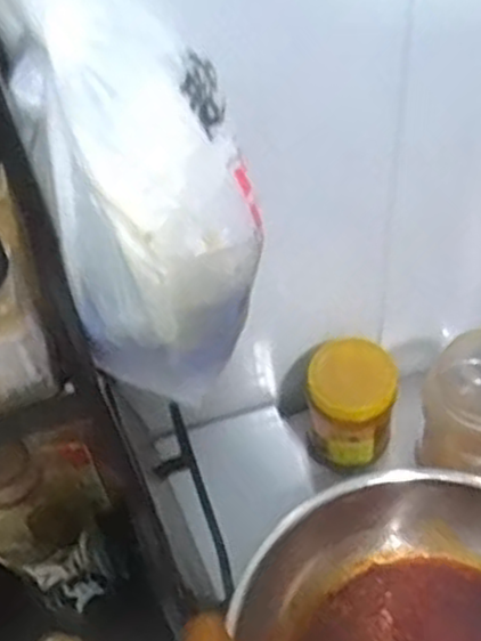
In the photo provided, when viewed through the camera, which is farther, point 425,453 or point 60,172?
point 425,453

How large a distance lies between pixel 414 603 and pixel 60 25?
0.492 metres

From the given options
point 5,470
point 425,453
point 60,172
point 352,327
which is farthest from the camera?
point 352,327

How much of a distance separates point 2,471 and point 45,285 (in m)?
0.157

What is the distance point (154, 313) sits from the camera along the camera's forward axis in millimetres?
370

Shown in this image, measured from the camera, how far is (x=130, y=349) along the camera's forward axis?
396 millimetres

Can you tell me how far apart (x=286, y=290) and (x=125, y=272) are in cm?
40.5

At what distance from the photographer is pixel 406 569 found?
2.179ft

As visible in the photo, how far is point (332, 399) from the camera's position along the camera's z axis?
0.688 m

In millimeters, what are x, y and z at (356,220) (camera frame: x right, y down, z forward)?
(93, -79, 691)

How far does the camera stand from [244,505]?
0.742 meters

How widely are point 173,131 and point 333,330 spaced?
18.20 inches

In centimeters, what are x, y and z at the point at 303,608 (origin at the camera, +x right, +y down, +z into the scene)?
(4.8, 22.1, 64.5)

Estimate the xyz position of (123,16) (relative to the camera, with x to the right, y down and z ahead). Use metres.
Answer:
(-0.044, -0.118, 0.359)

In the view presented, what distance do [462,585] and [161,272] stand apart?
1.392 ft

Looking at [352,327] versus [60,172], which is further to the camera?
[352,327]

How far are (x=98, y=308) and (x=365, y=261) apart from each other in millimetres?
396

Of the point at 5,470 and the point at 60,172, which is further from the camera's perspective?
the point at 5,470

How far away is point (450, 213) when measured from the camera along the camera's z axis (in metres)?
0.688

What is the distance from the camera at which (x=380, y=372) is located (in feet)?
2.279

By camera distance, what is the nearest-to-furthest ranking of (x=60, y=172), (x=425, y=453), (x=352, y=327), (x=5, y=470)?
(x=60, y=172)
(x=5, y=470)
(x=425, y=453)
(x=352, y=327)

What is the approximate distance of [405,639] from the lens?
0.634 metres

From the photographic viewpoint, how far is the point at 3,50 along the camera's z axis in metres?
0.363
